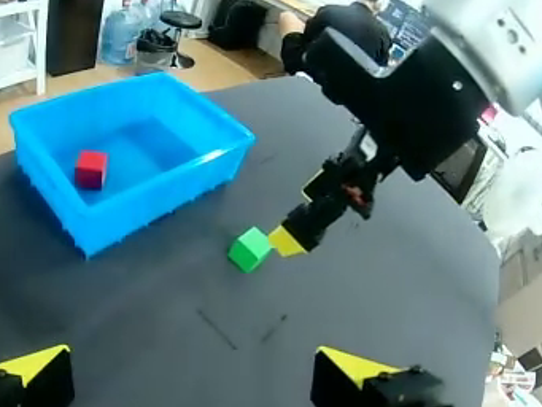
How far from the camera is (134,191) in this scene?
256mm

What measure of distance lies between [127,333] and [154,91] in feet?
1.045

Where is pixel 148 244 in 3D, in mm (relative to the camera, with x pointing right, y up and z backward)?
(-119, -39, -310)

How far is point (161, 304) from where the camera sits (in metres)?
0.272

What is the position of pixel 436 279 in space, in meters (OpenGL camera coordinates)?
(0.275, -0.113, -0.488)

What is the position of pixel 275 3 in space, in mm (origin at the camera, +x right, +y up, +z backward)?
(115, 1462, -2163)

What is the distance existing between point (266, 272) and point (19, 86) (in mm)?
1889

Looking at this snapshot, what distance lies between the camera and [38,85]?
140.7 centimetres

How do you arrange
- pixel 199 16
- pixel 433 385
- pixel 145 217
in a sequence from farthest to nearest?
pixel 199 16
pixel 145 217
pixel 433 385

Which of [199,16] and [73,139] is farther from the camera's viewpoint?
[199,16]

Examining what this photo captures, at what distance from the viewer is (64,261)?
10.07 inches

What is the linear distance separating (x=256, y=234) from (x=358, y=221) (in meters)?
0.209

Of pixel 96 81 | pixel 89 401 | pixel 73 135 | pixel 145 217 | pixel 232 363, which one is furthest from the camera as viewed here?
pixel 96 81

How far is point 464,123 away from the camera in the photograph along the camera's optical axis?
173 millimetres

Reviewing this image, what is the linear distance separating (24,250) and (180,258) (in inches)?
6.02

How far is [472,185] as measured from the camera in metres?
1.226

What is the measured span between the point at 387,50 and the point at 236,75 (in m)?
1.161

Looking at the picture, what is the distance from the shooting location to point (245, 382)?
25.7 cm

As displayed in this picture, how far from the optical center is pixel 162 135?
427 mm

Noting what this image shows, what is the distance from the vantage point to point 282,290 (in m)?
0.342

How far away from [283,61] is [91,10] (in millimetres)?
1172

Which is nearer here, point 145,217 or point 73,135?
point 145,217

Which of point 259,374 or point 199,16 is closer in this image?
point 259,374
